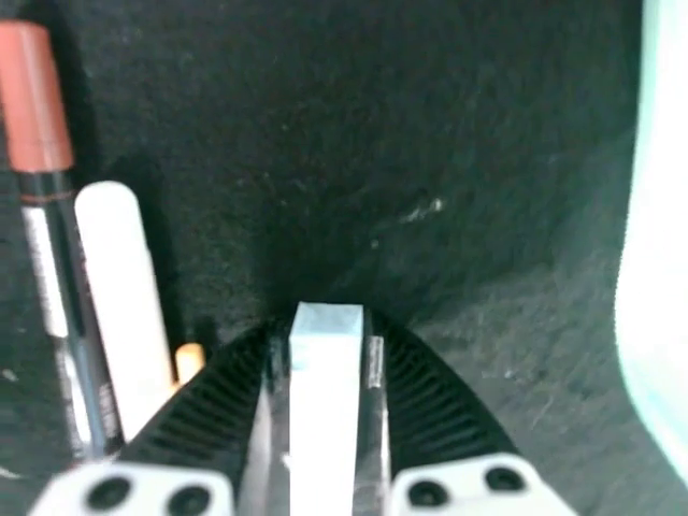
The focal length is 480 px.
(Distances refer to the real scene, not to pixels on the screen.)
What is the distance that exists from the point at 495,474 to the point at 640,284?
0.297 feet

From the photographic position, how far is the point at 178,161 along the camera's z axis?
113 mm

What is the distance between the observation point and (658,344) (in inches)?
5.96

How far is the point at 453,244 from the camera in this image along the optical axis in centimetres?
13.0

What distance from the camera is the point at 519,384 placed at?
151 millimetres

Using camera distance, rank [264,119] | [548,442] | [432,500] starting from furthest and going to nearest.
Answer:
[548,442] → [264,119] → [432,500]

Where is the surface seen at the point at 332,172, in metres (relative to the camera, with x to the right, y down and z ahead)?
(-0.006, -0.021, 0.118)

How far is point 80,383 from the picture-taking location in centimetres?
12.3

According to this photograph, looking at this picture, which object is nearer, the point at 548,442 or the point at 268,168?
the point at 268,168

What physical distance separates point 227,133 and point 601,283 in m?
0.110

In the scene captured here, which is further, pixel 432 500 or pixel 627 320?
pixel 627 320

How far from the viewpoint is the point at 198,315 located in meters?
0.128

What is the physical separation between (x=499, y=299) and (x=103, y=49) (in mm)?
115

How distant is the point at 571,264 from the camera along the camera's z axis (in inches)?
5.37

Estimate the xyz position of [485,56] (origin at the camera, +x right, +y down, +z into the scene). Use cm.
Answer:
(3.0, -4.7, 11.2)

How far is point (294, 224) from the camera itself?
12.2 centimetres

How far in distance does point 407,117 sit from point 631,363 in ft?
0.352

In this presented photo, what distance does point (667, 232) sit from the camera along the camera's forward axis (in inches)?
5.40

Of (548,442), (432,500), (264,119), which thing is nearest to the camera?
(432,500)

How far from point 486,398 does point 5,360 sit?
0.442ft

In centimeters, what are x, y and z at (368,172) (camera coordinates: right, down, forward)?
(0.3, -2.1, 12.0)

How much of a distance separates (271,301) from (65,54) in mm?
72
